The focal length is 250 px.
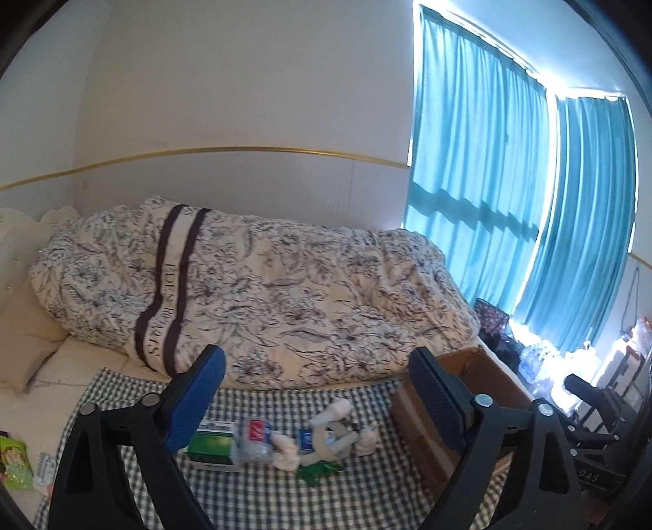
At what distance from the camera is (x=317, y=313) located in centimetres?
69.7

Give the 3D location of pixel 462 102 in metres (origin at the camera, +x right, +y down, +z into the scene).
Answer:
(0.940, -1.132, 1.102)

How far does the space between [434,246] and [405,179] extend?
461 mm

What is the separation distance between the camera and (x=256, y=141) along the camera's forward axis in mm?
1066

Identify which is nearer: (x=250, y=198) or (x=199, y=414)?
(x=199, y=414)

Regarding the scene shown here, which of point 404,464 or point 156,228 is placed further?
point 156,228

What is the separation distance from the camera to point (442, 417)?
0.08 m

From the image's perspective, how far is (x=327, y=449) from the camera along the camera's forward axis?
364 millimetres

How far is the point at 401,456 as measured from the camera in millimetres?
397

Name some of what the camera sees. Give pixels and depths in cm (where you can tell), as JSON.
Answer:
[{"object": "green carton", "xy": [212, 442], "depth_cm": 33.7}, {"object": "checked cloth", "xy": [261, 493]}, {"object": "white bottle", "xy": [335, 409], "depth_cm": 48.4}]

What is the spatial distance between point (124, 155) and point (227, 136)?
62.8 centimetres

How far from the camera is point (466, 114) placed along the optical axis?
3.723 feet

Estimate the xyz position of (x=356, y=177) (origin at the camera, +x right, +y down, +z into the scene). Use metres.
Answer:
(0.209, -0.521, 1.205)

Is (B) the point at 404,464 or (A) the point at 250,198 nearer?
(B) the point at 404,464

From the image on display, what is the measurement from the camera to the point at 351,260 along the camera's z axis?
81.5 cm

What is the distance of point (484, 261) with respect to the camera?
5.169 feet

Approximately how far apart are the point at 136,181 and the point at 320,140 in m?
1.00

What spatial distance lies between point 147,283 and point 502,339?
89.94 inches
